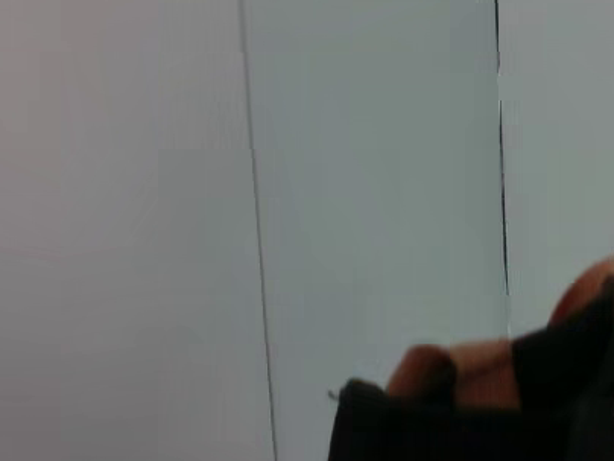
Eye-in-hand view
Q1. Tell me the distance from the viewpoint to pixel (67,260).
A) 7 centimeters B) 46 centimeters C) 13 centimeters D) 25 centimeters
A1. B

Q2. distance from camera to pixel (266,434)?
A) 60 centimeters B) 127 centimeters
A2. A

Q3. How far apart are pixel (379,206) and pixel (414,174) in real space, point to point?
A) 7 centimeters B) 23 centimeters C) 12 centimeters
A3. A

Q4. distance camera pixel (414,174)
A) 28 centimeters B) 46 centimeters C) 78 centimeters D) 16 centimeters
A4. C

